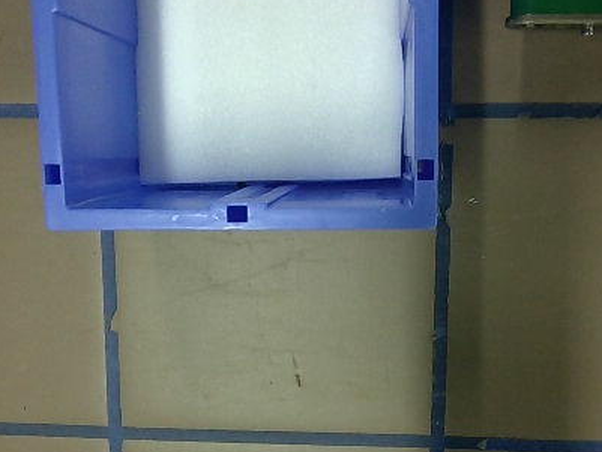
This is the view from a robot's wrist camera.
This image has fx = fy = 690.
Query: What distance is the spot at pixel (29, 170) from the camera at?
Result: Approx. 0.510 meters.
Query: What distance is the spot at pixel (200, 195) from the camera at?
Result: Approx. 0.425 meters.
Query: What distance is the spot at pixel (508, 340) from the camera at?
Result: Approx. 0.482 meters.
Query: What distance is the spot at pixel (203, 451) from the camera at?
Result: Approx. 0.520 meters.
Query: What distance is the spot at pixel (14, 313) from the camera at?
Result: Approx. 0.524 meters.
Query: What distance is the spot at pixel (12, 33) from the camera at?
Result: Approx. 0.500 meters.
